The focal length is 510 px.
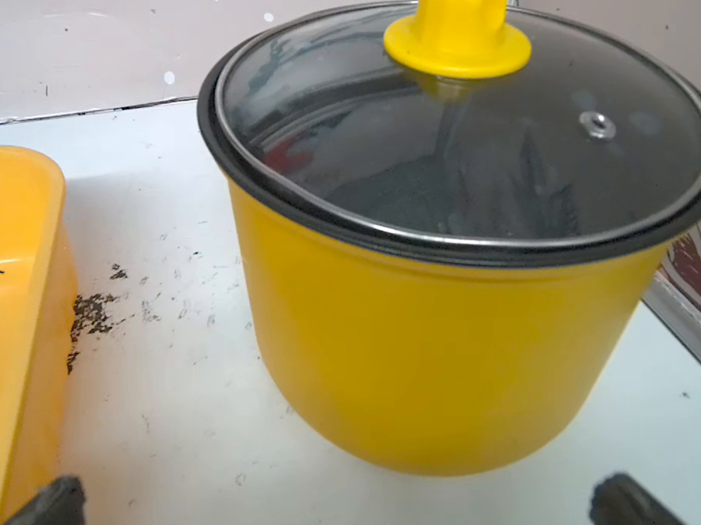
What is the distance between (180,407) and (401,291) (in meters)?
0.14

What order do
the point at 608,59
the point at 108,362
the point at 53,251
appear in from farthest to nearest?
the point at 108,362, the point at 53,251, the point at 608,59

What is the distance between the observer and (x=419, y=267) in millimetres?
122

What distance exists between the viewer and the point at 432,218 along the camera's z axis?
12.6 cm

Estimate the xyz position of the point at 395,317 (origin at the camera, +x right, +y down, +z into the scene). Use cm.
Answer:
(1.2, 1.3, 14.1)

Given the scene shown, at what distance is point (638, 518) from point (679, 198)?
0.08 m

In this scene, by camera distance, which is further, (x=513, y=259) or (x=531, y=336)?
(x=531, y=336)

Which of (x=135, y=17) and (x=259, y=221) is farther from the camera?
(x=135, y=17)

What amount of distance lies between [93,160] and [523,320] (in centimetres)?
33.2

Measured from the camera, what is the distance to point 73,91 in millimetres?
436

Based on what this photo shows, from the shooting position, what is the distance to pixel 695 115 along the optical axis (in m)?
0.16

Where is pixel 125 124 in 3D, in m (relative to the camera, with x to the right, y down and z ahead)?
(-0.179, -0.103, 0.397)

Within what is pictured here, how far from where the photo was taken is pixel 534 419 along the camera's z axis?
178 mm

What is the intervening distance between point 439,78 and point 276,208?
0.07m

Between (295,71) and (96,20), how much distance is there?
1.095 ft

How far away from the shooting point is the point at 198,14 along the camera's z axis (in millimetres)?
430

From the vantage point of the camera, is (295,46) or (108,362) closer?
(295,46)

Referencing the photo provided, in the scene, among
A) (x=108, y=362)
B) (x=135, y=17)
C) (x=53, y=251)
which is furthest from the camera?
(x=135, y=17)

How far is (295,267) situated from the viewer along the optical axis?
145mm

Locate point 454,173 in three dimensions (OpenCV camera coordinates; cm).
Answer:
(2.7, -2.2, 13.4)

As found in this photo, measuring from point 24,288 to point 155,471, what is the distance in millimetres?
130

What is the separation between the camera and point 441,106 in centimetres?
15.0

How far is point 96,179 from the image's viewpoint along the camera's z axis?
13.62 inches
